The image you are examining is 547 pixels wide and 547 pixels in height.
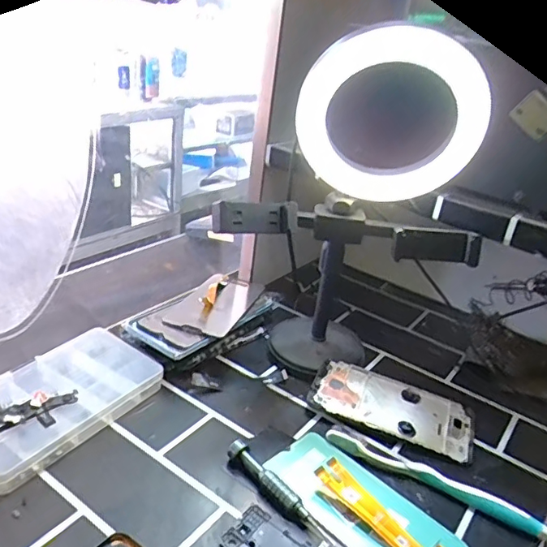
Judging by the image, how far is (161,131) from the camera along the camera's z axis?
183.4 centimetres

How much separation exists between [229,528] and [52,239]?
0.955 ft

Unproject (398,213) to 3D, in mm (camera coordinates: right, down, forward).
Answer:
(122, -58, 522)

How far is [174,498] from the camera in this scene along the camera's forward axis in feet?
1.338

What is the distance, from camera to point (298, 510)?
401 millimetres

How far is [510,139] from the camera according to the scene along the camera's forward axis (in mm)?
421

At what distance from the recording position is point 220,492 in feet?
1.367

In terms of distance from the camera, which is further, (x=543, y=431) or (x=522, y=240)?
(x=543, y=431)

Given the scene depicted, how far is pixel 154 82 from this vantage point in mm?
1698

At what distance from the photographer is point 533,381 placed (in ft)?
1.871

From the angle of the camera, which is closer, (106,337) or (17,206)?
(17,206)

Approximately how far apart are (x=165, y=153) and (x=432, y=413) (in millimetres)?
1567

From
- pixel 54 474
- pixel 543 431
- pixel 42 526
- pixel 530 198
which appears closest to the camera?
pixel 42 526

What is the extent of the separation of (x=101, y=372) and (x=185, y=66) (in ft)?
5.914

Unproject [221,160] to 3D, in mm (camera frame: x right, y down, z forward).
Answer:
(-215, -465, 2188)

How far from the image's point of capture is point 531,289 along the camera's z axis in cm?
60.2

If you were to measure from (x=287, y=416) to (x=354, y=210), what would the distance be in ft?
0.677

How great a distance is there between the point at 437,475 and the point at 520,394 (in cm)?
17.1

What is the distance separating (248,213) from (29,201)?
0.624 feet

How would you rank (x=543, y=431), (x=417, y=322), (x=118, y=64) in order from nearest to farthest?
1. (x=543, y=431)
2. (x=417, y=322)
3. (x=118, y=64)

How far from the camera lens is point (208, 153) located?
224.0 cm

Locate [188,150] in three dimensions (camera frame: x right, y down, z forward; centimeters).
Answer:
(-35.1, -50.9, 220.7)
